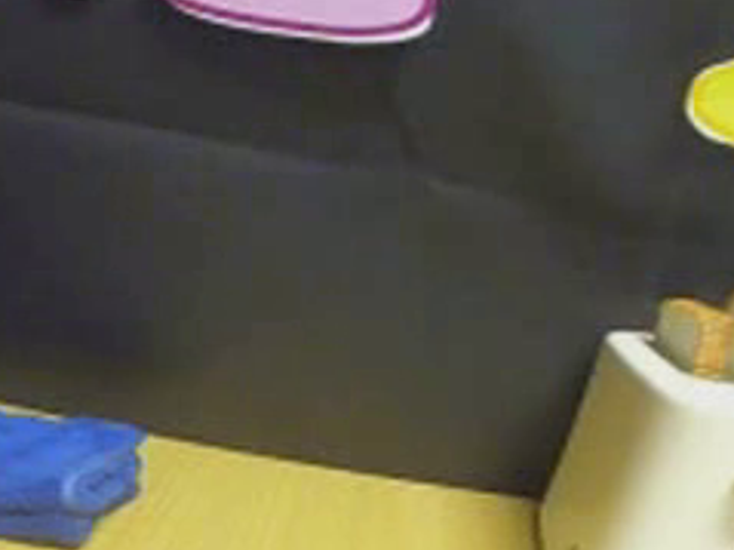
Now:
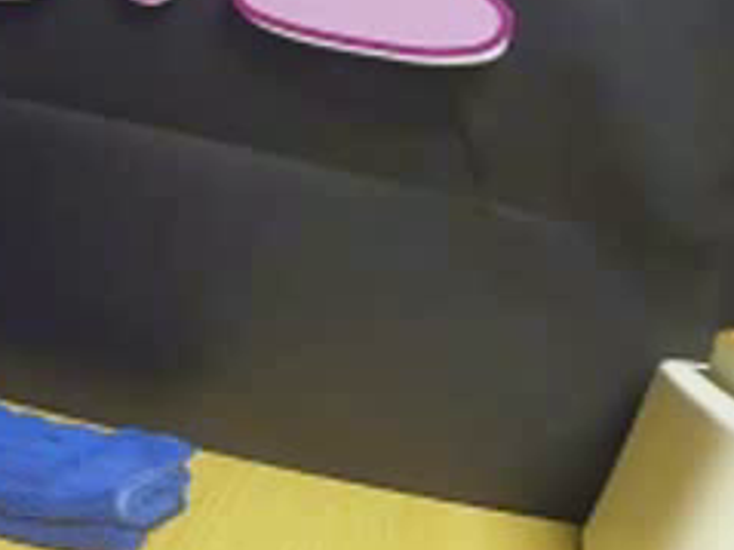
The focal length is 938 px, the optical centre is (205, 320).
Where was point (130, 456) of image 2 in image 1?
[79, 444]
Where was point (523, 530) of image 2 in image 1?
[478, 507]
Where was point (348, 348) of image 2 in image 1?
[288, 329]
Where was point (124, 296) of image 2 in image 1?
[63, 286]
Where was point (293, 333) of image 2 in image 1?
[232, 316]
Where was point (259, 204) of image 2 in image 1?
[191, 189]
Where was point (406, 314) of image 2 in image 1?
[344, 293]
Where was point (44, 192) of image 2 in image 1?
out of view
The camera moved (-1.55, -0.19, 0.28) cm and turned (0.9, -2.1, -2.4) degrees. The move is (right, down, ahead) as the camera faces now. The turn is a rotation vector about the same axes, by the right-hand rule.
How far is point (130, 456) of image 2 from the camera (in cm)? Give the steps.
Same point in image 1: (79, 444)
Lens distortion: too large to triangulate
Depth: about 50.7 cm
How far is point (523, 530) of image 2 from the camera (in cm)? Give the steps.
Same point in image 1: (478, 507)
Lens distortion: too large to triangulate
Depth: about 53.8 cm
